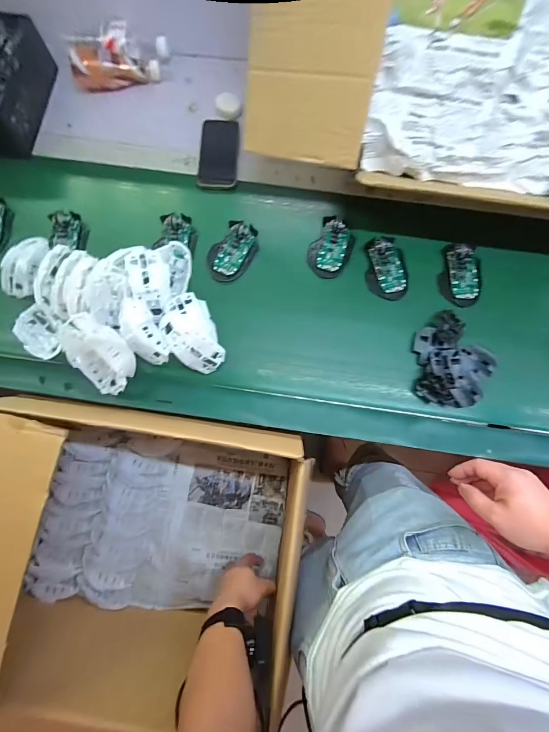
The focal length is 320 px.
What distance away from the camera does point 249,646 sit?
1.469ft

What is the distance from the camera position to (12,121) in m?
0.556

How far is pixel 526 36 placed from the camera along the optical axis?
42.6 cm

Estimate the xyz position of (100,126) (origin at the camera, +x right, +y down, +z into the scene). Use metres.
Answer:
(-0.342, -0.470, 0.632)

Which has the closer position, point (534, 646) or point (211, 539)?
point (534, 646)

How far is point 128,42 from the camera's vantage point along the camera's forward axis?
2.049ft

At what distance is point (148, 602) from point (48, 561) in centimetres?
20.9

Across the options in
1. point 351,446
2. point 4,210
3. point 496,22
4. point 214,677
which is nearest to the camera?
point 214,677

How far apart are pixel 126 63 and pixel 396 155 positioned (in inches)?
21.89

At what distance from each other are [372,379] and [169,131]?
61.5 cm

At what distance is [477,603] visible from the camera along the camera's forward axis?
30.9 centimetres

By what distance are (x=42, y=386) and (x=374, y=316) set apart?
57.1cm

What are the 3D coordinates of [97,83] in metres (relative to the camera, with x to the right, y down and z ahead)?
(-0.345, -0.550, 0.628)

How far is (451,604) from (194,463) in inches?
21.50

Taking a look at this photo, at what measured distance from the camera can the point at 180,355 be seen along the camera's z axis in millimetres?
505

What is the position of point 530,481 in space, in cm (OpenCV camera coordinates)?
(29.9, 13.4, 37.6)

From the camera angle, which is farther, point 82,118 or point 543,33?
point 82,118

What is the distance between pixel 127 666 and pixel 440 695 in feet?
1.677

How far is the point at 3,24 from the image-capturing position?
0.587 meters

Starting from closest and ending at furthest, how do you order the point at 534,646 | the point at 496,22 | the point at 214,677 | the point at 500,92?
the point at 534,646
the point at 214,677
the point at 496,22
the point at 500,92

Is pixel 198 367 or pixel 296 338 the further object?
pixel 296 338

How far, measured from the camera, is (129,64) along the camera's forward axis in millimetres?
628

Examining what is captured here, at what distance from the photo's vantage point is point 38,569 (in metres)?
0.625
